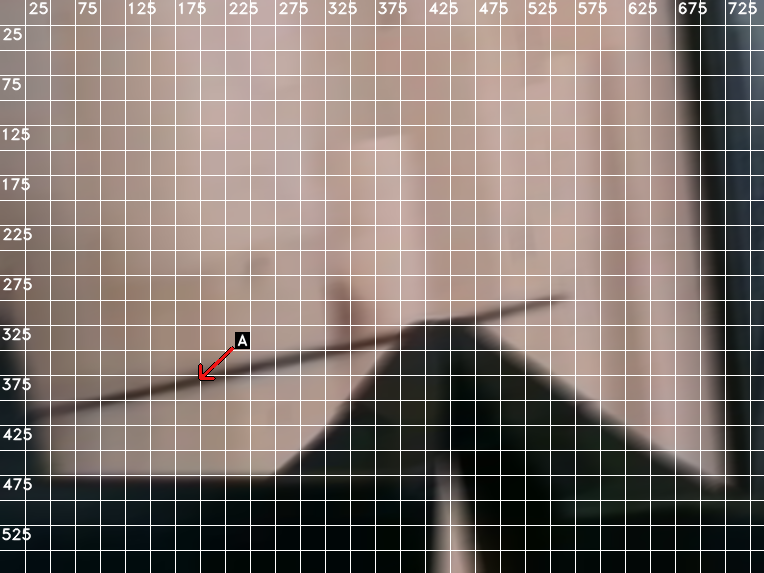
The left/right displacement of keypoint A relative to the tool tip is 69mm to the left.
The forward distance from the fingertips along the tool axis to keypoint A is 104mm.
